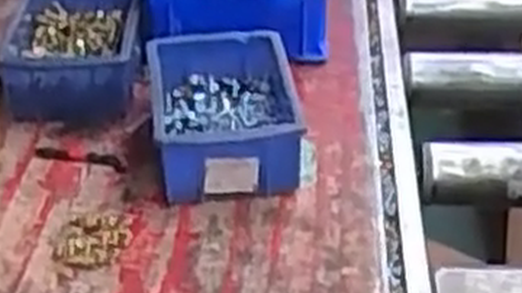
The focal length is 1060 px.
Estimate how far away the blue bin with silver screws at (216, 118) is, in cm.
71.8
